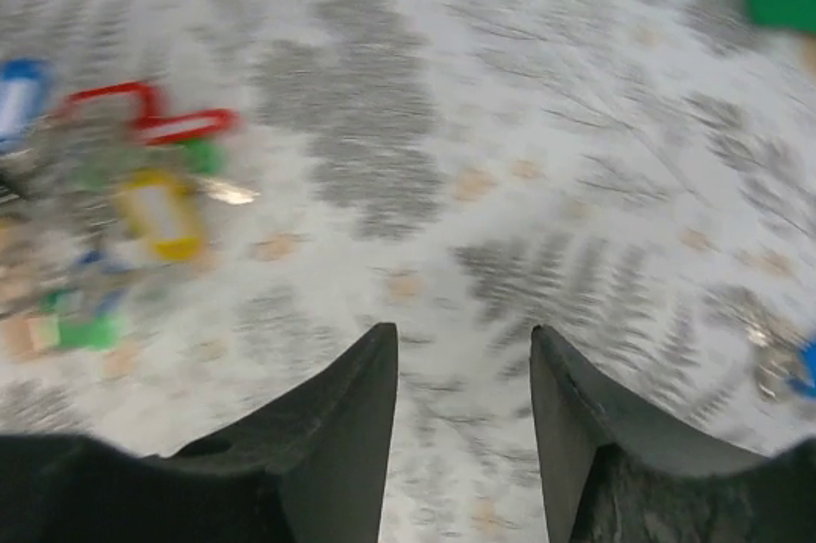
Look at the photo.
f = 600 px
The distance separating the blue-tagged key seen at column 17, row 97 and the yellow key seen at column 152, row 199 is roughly 9.5 centimetres.
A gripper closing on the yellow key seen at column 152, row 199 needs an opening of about 2.7 centimetres.
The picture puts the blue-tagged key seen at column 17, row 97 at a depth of 28.6 centimetres.
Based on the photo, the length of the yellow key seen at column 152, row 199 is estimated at 4.7 centimetres.
